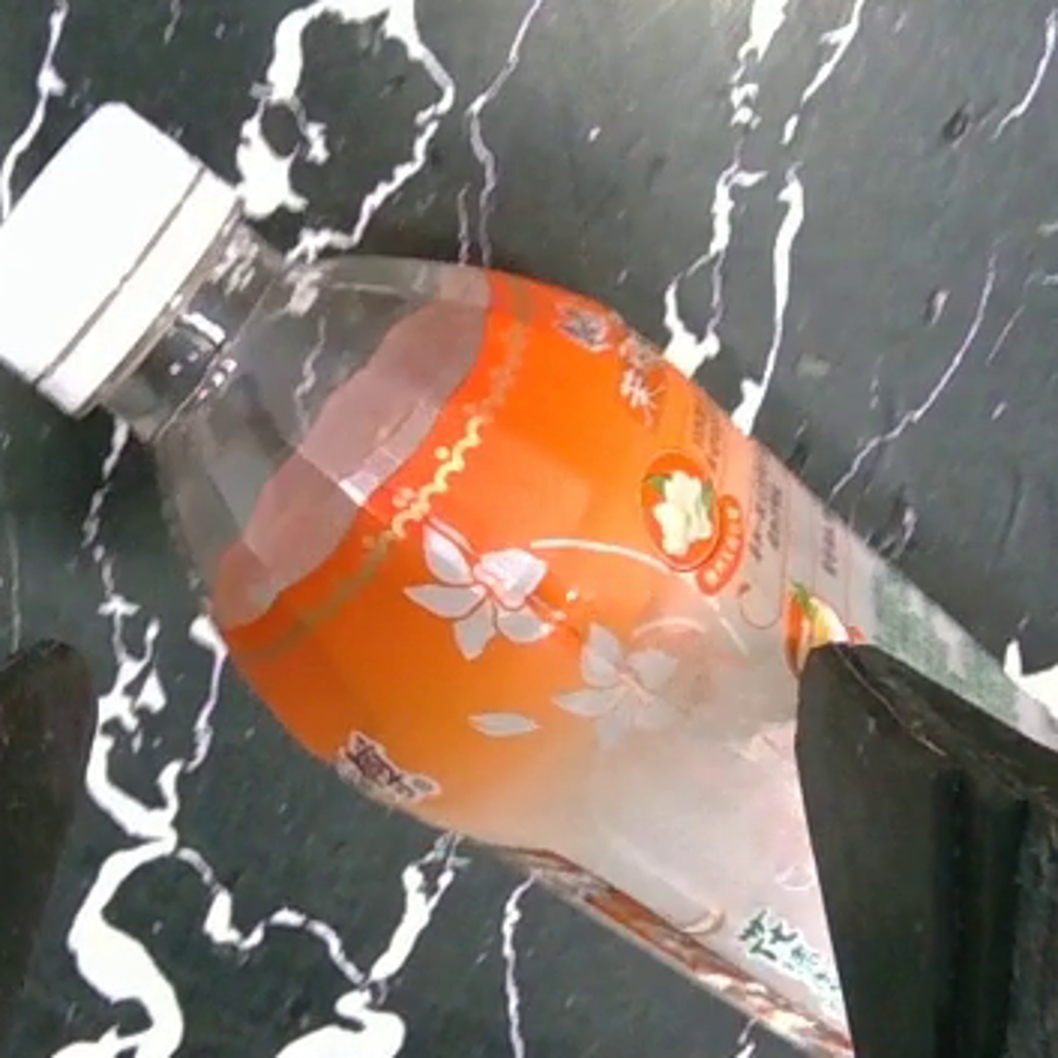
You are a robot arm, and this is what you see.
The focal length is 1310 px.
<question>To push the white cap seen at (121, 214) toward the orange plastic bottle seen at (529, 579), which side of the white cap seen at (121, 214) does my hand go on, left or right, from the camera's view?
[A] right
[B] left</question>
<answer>[B]</answer>
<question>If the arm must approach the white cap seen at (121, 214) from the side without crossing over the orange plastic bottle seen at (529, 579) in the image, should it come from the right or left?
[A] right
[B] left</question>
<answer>[B]</answer>
